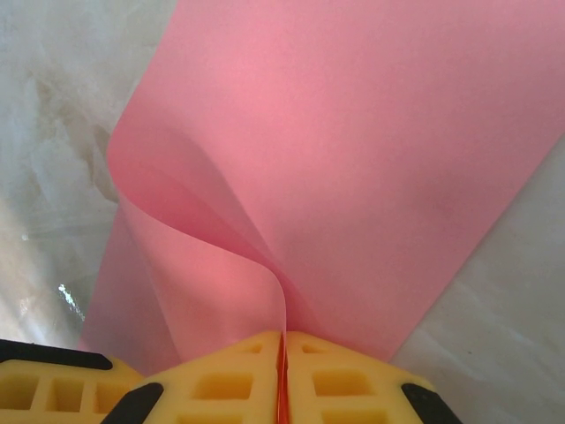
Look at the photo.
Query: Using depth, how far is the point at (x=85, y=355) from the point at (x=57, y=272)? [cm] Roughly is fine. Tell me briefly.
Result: Looks like 5 cm.
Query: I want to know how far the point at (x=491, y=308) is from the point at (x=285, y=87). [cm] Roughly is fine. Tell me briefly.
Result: approx 6 cm
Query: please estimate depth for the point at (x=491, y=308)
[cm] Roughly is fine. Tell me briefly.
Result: Around 7 cm.
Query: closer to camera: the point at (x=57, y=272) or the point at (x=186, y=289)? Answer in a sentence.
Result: The point at (x=186, y=289) is closer.
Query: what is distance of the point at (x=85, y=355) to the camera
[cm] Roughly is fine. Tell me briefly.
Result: About 10 cm from the camera.
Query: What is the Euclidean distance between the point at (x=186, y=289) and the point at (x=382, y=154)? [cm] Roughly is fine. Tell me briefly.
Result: About 7 cm apart.
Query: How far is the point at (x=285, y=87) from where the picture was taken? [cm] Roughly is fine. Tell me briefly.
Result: Depth: 8 cm.
